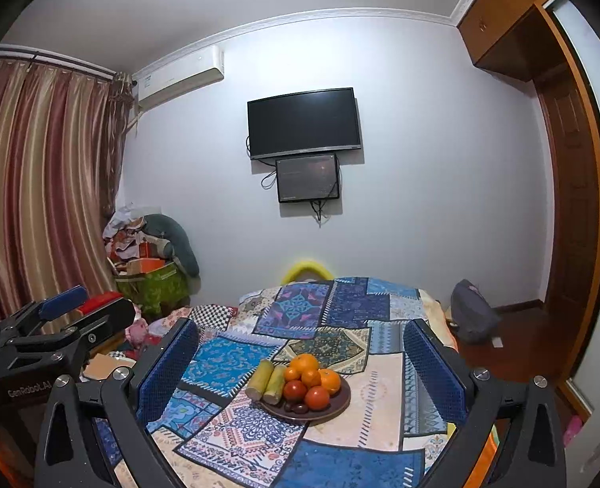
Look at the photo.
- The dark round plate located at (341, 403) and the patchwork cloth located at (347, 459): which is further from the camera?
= dark round plate
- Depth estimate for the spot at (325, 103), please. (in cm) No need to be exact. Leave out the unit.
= 142
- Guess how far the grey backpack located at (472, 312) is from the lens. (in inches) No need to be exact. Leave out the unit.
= 51
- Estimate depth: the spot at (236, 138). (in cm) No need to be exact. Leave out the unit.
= 164
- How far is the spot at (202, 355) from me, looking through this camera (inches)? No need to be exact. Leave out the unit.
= 26
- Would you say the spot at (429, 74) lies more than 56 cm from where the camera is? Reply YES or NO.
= YES.
